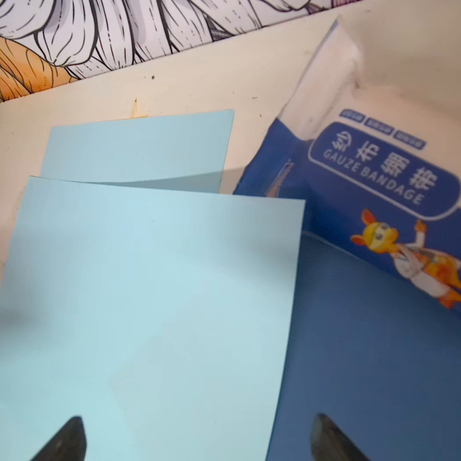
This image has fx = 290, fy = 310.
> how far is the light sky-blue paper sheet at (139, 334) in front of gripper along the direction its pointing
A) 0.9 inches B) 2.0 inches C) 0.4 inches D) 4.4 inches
D
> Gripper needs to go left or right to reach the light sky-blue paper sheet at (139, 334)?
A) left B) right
A
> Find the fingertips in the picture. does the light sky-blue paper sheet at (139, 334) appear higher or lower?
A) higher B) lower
A
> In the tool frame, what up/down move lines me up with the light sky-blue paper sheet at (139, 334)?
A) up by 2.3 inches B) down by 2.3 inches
B
